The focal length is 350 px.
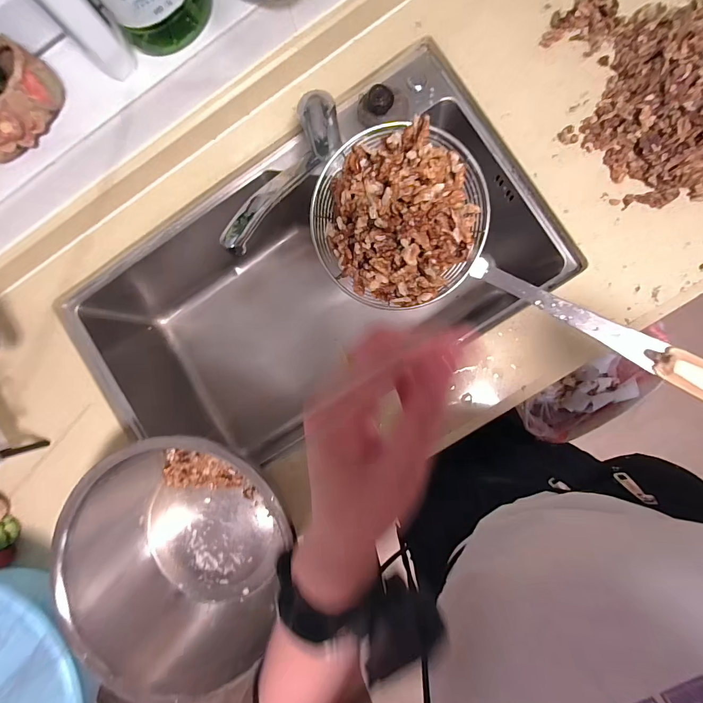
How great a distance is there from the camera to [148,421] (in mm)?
590

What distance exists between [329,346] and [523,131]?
0.540 metres

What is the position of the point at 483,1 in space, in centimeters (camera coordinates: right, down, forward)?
(19.7, -52.2, 51.7)

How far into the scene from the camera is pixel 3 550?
1.838ft

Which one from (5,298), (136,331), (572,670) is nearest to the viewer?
(572,670)

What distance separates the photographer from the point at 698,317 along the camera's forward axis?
108.0 centimetres

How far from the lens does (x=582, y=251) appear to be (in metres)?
0.493

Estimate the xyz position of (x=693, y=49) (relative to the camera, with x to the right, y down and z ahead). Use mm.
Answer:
(427, -378, 433)

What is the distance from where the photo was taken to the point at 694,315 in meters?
1.071

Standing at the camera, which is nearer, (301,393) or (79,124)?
(79,124)

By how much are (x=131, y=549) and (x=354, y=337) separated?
0.552 meters

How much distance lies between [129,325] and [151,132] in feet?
1.276

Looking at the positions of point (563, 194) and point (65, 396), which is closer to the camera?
point (563, 194)

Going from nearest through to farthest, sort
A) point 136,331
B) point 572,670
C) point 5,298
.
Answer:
point 572,670 < point 5,298 < point 136,331

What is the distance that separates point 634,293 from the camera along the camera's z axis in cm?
48.6

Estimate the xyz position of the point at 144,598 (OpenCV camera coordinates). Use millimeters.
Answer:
(-280, 333, 468)

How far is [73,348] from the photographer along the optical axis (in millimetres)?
587

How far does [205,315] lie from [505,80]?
0.702m

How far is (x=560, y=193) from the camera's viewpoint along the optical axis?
494 millimetres

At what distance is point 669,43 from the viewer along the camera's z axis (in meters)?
0.451

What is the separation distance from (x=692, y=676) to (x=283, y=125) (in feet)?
2.338

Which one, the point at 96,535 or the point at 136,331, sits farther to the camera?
the point at 136,331

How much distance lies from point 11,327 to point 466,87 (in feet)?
2.722
